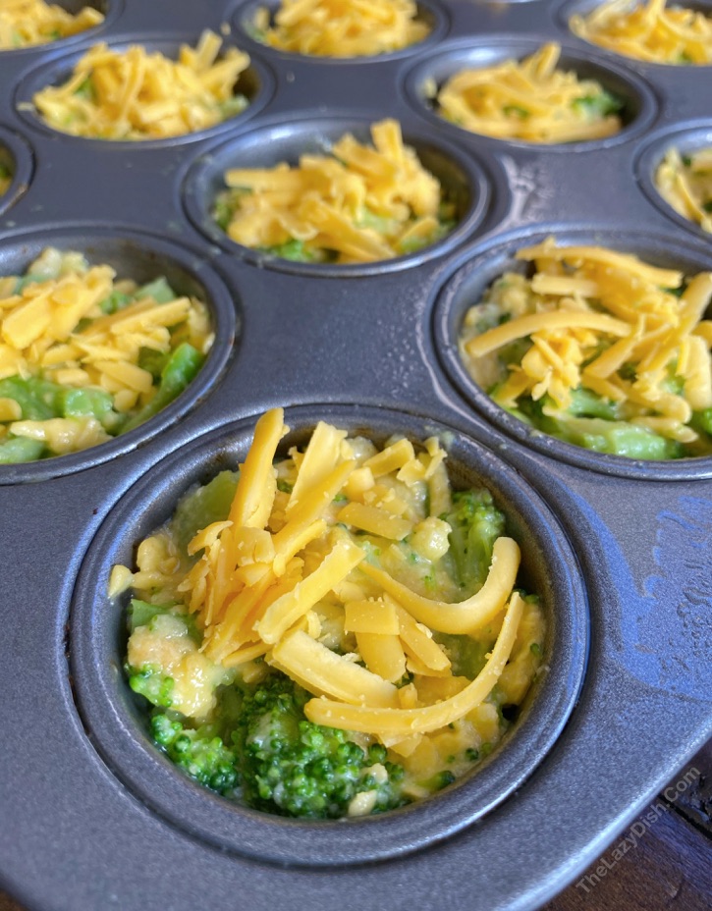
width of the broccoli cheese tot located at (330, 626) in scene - 4 centimeters
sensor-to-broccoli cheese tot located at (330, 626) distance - 13 centimeters
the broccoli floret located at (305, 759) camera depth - 12 centimeters
